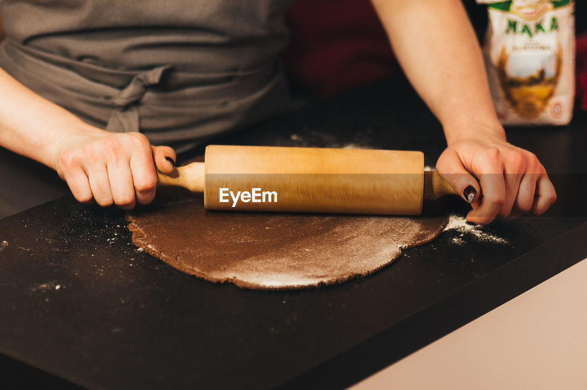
how long the rolled chocolate dough in real life
1) 11.5 inches
2) 20.7 inches
1) 11.5 inches

Wider than 5 inches? I mean the wooden rolling pin.
1) Yes
2) No
2) No

Measure how far the rolled chocolate dough near (274,242) and the wooden rolling pin near (310,180) are from each other.
1) 0.8 inches
2) 1.6 inches
3) 3.0 inches
3) 3.0 inches

From the camera, how far is the wooden rolling pin?
1) 17.0 inches
2) 10.1 inches
3) 6.0 inches
4) 28.6 inches
4) 28.6 inches

